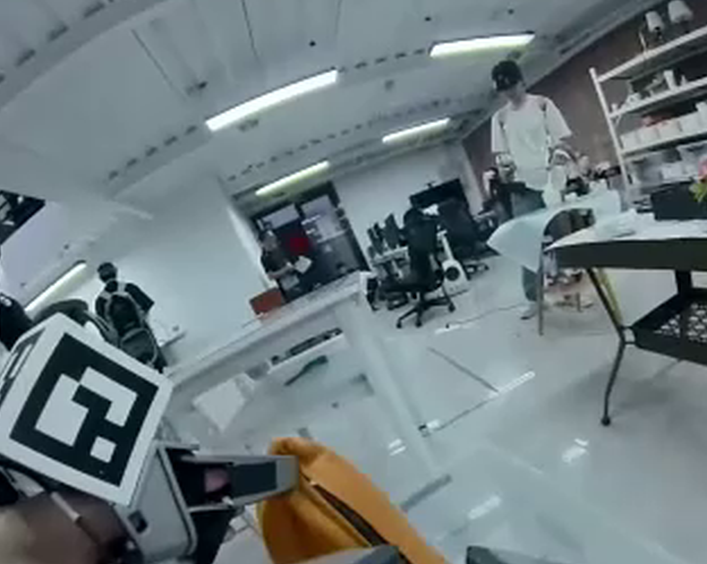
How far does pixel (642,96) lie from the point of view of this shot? 2.89 m
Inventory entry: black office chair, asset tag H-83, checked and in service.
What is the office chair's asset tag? H-83
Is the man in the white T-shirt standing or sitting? Standing
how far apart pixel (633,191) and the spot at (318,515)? 4.65 m
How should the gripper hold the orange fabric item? Grip a fold of the fabric firmly and lift it slowly so it doesn't slip or snag.
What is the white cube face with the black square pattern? A fiducial marker
